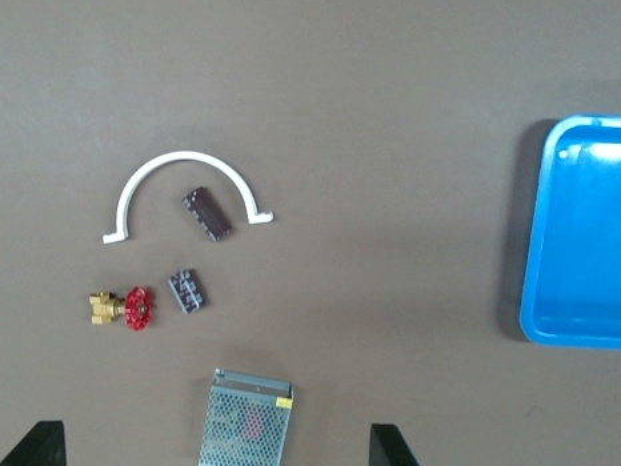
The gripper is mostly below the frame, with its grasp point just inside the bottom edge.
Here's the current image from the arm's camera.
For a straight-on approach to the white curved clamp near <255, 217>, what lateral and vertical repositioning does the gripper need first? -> right 1.6 centimetres, up 7.0 centimetres
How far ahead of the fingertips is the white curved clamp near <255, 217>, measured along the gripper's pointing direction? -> 43.6 centimetres
